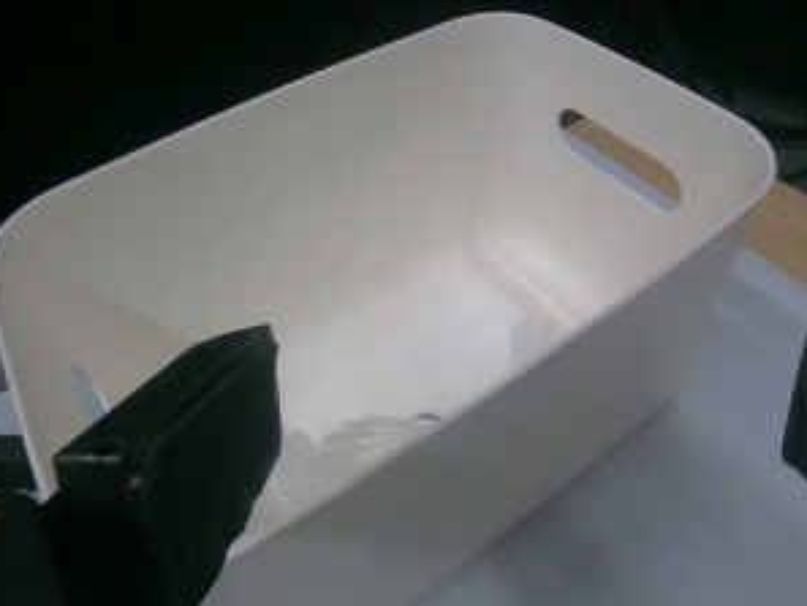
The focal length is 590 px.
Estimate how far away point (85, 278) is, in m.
0.25
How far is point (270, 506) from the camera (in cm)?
27.7
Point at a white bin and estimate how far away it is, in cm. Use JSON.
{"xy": [479, 275], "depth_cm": 38.1}
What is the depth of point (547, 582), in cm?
26.6
